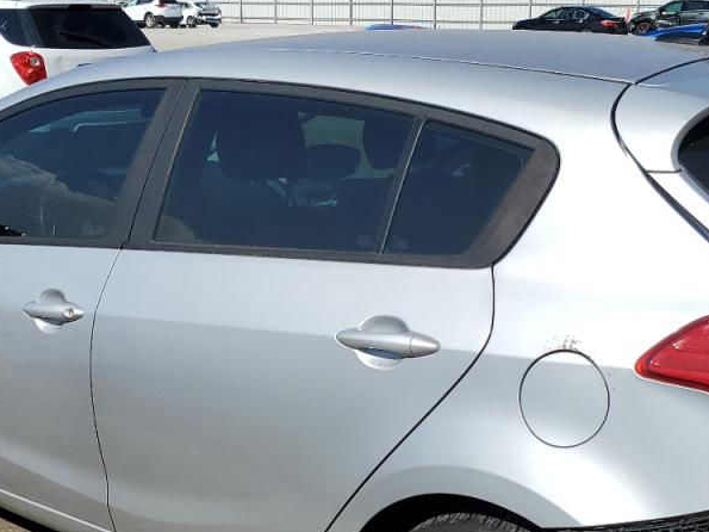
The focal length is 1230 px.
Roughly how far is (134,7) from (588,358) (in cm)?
4943

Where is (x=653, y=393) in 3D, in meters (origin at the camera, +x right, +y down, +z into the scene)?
(0.59, 0.25, 2.41)

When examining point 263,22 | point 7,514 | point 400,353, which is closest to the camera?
point 400,353

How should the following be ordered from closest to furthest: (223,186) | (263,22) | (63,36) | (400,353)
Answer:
(400,353)
(223,186)
(63,36)
(263,22)

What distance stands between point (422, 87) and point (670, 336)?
96 cm

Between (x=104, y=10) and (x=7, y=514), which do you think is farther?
(x=104, y=10)

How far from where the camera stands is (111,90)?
3766 mm

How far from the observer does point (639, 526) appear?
7.85 feet

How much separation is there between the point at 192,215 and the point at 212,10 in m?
49.1

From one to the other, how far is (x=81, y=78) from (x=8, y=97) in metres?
0.31

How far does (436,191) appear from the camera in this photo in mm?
2900

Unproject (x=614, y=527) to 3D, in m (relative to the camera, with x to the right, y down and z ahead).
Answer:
(0.52, 0.52, 2.41)

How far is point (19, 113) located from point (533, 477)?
228 centimetres

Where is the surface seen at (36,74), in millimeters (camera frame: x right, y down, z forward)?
(-3220, -1921, 12806)

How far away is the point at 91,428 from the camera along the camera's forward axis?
352 cm

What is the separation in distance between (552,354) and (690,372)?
0.97ft

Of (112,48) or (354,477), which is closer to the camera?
(354,477)

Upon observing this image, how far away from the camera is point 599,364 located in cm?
247

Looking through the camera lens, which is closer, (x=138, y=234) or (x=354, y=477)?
(x=354, y=477)

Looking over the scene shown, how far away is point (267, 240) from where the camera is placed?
321 centimetres

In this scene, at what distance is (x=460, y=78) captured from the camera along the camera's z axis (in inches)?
119

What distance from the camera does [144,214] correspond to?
3.48 m

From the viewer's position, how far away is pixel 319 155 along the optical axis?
10.5 ft
